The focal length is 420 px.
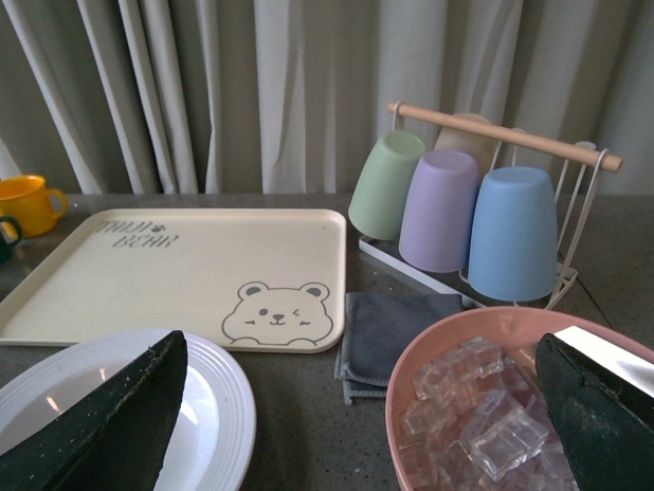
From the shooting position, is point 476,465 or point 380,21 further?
point 380,21

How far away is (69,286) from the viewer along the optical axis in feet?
1.644

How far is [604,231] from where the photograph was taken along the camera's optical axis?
0.586 metres

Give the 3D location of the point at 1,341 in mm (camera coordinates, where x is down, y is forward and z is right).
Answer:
(96, 419, -327)

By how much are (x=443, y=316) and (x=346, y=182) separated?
0.335 metres

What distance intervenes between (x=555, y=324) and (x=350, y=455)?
181 mm

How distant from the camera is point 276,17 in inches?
20.57

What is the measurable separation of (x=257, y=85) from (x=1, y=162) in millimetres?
437

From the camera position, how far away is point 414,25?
0.525 m

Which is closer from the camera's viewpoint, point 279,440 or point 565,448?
point 565,448

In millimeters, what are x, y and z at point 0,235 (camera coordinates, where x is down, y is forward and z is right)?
(-13, 547, -428)

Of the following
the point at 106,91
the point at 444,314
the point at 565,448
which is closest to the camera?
the point at 565,448

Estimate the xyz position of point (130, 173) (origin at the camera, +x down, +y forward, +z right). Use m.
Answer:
(-0.119, 0.691, -0.322)

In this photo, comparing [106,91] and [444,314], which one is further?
[106,91]

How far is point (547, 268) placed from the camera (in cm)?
36.5

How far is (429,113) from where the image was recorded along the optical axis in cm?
47.9

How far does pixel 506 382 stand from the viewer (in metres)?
0.300

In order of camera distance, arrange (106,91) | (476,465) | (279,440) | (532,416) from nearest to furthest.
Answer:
(476,465) < (532,416) < (279,440) < (106,91)

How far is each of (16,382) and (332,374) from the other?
0.262m

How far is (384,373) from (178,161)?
19.25 inches

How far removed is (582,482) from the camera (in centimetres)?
8.4

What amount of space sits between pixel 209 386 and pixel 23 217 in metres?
0.434

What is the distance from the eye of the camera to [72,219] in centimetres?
64.3
